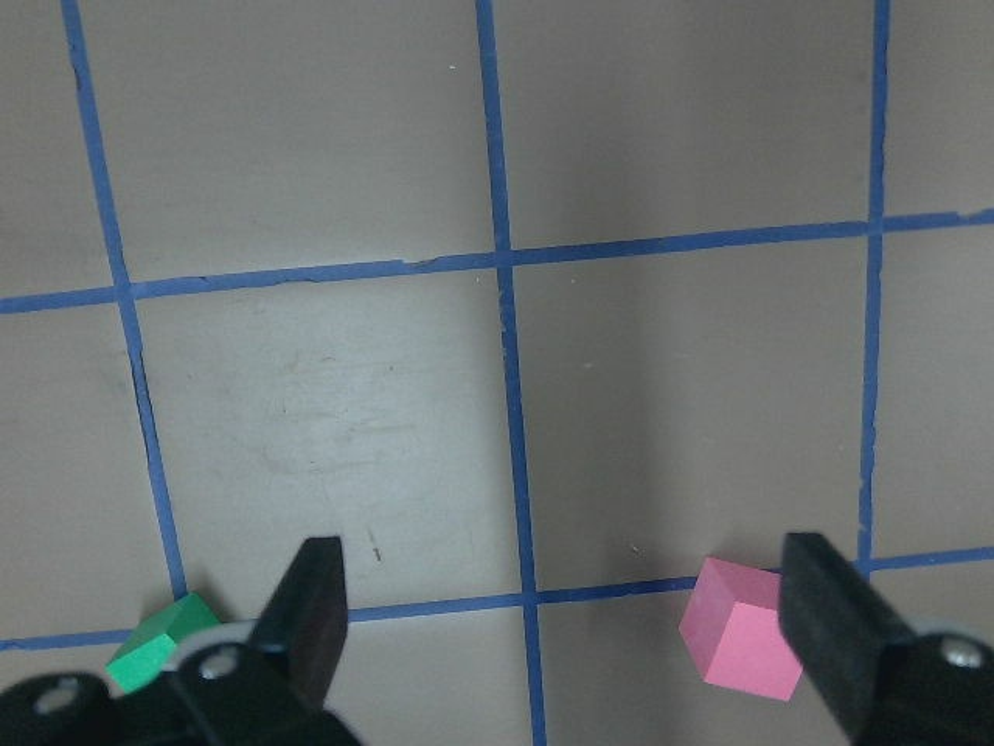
If this photo were mirrored left-to-right, would the pink cube seen at (730, 628) then appear to the left of the green cube seen at (135, 664)?
(a) no (b) yes
Answer: b
If the picture were rotated 90 degrees to the left, would the green cube seen at (135, 664) sit above or below the pink cube seen at (730, 628)?
(a) below (b) above
Answer: a
